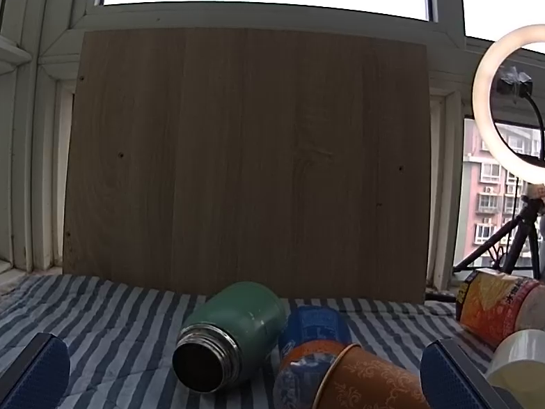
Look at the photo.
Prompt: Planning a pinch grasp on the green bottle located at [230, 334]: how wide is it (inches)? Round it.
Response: 3 in or so.

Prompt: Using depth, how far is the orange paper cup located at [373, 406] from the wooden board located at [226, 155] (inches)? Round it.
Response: About 17 in.

